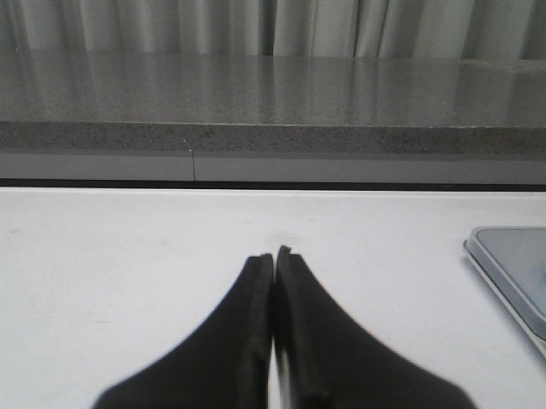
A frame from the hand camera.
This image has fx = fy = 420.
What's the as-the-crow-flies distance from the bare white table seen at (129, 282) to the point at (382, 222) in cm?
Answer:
29.7 cm
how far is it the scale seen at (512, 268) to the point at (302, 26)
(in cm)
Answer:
91.8 cm
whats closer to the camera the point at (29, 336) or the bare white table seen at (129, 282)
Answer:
the point at (29, 336)
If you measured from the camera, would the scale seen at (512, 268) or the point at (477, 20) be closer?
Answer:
the scale seen at (512, 268)
